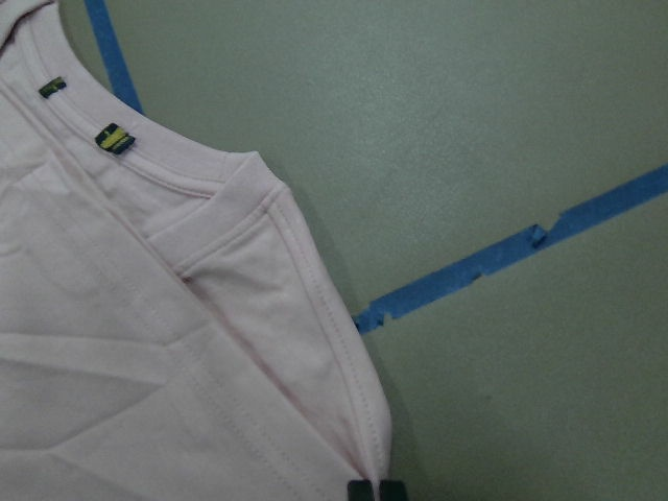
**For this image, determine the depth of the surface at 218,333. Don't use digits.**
One hundred eighty-one millimetres

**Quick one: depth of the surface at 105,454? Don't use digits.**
One hundred seventy millimetres

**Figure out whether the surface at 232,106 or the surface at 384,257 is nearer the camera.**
The surface at 384,257

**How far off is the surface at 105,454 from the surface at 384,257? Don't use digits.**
One hundred twenty-three millimetres

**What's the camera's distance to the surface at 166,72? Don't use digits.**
Two hundred twenty-nine millimetres

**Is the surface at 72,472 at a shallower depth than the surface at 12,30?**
Yep

